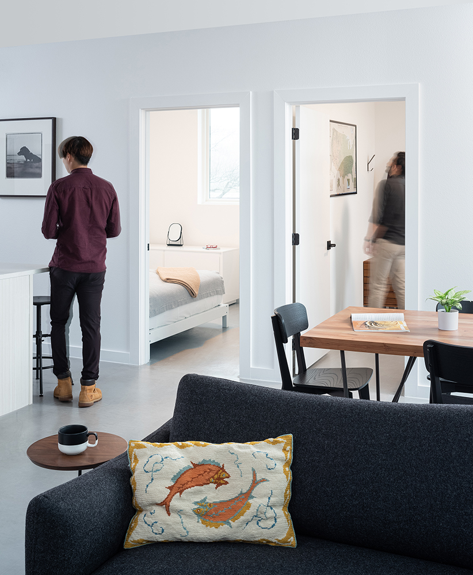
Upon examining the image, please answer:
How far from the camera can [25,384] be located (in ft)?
12.4

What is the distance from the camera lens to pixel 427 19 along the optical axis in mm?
3754

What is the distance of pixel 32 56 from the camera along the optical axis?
16.5 ft

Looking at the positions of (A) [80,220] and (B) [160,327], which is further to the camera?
(B) [160,327]

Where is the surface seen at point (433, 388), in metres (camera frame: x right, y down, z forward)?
(0.79, 0.41, 2.38)

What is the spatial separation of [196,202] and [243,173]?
13.1 ft

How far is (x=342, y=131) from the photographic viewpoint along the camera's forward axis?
545 centimetres

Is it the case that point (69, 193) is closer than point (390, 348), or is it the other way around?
point (390, 348)

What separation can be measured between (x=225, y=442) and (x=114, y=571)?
0.45m

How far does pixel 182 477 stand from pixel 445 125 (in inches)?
124

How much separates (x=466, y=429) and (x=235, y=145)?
7.06 m

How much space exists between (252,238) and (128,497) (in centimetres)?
302

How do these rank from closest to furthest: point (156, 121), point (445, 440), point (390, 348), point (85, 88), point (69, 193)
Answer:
point (445, 440)
point (390, 348)
point (69, 193)
point (85, 88)
point (156, 121)

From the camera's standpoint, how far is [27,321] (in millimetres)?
3738

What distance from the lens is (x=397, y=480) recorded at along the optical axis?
1.51 meters

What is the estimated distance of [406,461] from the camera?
4.99ft

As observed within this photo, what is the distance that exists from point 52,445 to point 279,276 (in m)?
2.58

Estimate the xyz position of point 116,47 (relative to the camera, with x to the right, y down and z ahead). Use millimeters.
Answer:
(-962, -1926, 4711)

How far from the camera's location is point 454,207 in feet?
12.7

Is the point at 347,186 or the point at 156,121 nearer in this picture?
the point at 347,186

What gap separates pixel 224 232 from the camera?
813cm

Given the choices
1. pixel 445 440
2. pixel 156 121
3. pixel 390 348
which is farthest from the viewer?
pixel 156 121

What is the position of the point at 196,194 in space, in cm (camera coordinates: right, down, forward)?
(-56, -131, 827)
